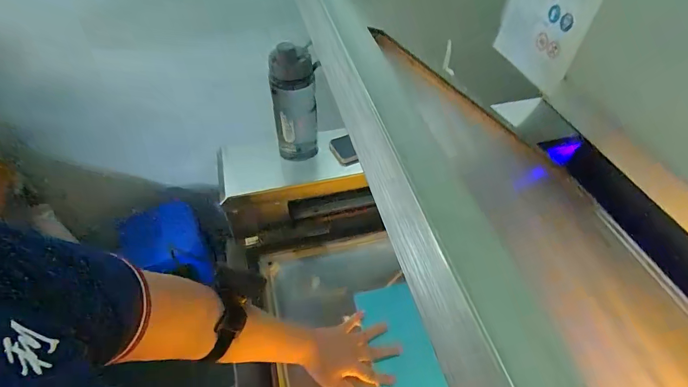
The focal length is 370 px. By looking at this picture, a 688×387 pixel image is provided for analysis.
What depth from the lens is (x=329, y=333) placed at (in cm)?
64.5

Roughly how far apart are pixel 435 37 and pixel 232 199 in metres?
0.661

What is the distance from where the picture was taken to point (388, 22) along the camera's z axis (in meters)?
0.846

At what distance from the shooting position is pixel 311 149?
82.9 cm

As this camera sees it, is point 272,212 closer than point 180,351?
No

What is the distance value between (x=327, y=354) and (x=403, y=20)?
732 mm

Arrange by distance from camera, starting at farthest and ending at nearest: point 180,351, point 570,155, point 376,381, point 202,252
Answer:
point 570,155
point 202,252
point 376,381
point 180,351

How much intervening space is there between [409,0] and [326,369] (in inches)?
30.19

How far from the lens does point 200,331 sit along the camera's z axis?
42.2 centimetres

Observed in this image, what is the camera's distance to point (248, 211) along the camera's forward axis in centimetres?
77.7

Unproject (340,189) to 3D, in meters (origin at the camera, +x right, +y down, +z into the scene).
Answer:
(-0.008, -0.009, 0.795)

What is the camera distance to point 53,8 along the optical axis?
681 mm

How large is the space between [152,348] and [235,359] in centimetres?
11.9

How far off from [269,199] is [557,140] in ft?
2.271

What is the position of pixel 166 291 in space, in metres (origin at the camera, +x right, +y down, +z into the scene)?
(-0.196, 0.108, 0.410)

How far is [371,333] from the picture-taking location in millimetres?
669

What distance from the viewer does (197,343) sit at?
42.3 centimetres

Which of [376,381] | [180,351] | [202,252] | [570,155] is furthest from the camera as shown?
[570,155]

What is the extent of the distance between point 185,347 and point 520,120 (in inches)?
37.15

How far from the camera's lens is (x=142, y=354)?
1.306 ft

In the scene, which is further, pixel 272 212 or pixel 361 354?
pixel 272 212

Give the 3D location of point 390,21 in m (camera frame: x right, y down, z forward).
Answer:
(0.106, -0.391, 0.843)

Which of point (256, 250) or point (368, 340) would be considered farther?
point (256, 250)
